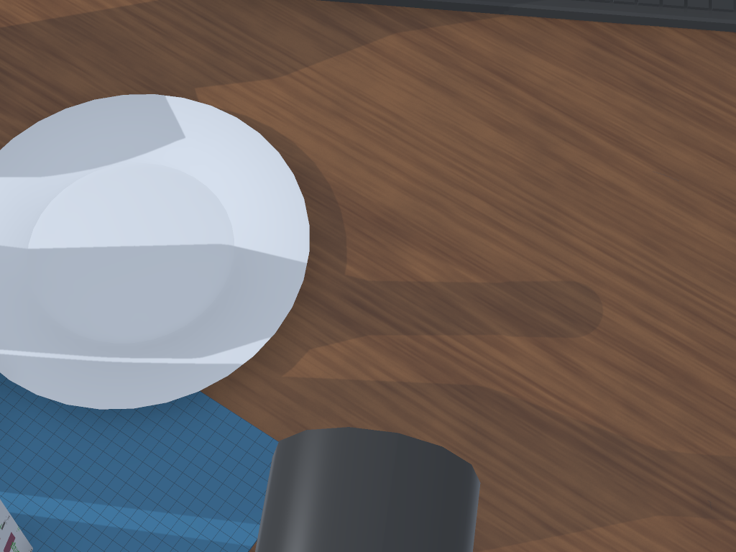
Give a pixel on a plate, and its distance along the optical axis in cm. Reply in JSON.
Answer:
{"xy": [143, 250], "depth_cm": 106.1}

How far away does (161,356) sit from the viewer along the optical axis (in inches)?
39.94

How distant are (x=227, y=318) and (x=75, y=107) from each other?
0.702 feet

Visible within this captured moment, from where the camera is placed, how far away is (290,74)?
3.745 feet

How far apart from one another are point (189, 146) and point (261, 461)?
0.829ft

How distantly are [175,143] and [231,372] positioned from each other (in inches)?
7.74

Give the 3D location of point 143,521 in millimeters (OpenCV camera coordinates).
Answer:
(-147, 160, 968)

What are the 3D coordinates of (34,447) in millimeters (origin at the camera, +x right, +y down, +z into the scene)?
(-224, 115, 994)

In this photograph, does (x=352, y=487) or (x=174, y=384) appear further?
(x=174, y=384)

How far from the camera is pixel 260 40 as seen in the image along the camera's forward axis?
1.157m

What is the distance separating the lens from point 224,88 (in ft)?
3.727

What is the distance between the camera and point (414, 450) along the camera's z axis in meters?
0.578

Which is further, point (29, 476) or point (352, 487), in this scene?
point (29, 476)

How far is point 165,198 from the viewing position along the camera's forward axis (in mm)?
1082

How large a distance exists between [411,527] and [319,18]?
2.215 ft

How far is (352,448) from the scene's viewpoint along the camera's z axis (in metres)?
0.575

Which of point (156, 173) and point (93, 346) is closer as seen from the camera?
point (93, 346)

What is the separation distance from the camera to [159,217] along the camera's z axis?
1074mm
